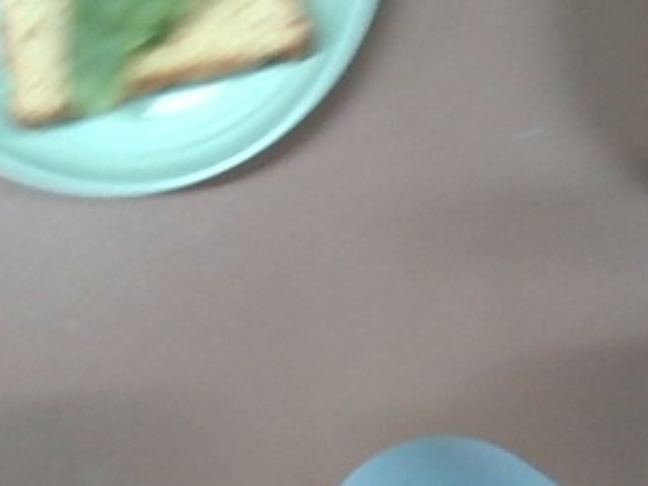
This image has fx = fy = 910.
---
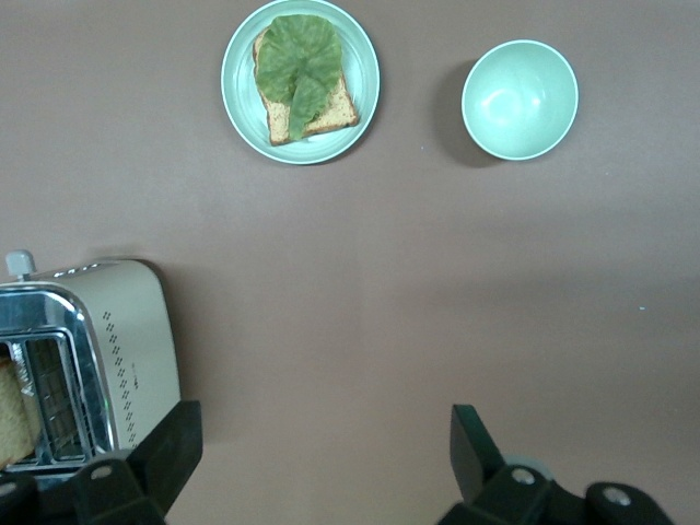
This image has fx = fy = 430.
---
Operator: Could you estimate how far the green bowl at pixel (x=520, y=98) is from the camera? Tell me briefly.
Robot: 530 mm or so.
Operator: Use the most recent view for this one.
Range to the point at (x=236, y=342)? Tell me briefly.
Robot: 608 mm or so.
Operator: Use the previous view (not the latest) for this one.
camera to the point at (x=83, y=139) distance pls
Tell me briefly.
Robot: Somewhere near 362 mm.
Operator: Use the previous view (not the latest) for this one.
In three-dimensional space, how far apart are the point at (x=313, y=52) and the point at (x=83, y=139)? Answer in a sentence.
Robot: I'd say 94 mm.
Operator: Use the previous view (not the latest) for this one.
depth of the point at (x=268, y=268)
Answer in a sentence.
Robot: I'd say 372 mm.
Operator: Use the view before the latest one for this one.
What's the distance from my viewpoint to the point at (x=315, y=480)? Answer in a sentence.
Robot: It's about 376 mm away.
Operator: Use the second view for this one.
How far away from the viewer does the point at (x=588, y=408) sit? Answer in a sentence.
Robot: I'd say 609 mm.
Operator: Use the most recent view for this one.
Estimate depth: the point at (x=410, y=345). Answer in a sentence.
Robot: The camera is 601 mm from the point at (x=410, y=345).
